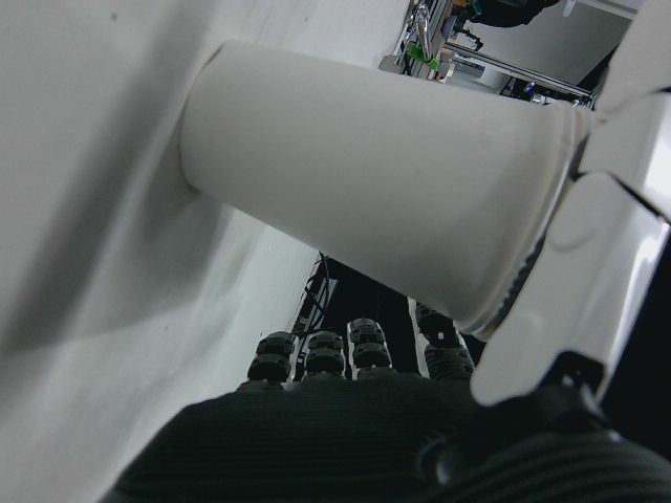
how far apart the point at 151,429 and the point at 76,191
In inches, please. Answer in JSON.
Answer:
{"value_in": 5.9}
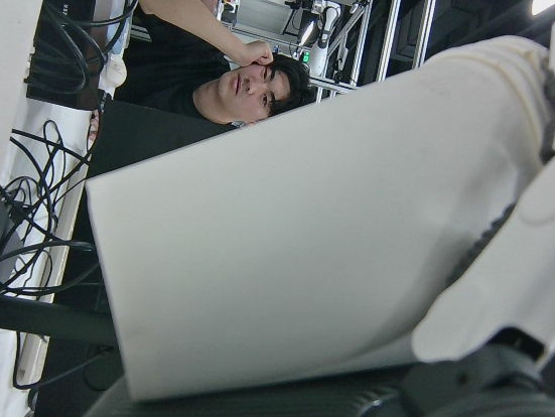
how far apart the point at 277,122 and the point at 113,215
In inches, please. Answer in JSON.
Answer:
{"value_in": 1.6}
